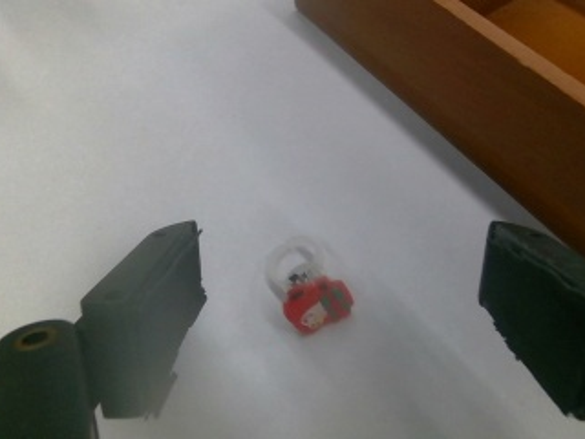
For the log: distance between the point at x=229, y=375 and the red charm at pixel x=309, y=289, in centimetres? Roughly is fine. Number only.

4

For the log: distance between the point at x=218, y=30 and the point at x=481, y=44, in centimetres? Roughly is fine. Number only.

14

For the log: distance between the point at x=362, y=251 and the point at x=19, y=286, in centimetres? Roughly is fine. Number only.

13

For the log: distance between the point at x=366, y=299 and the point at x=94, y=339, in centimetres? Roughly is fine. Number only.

10

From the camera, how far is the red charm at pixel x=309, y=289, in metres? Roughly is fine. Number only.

0.12

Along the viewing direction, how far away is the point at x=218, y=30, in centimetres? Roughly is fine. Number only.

21

